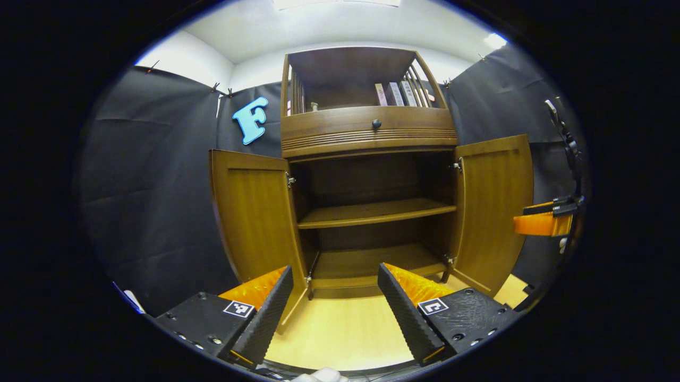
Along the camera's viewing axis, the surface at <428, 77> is 440 mm out.
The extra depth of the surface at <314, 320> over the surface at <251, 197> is 100 mm.
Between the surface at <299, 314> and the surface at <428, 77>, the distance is 1121 mm.
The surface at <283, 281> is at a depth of 118 mm.
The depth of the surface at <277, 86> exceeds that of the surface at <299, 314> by 429 mm.
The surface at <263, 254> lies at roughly 326 mm from the camera.
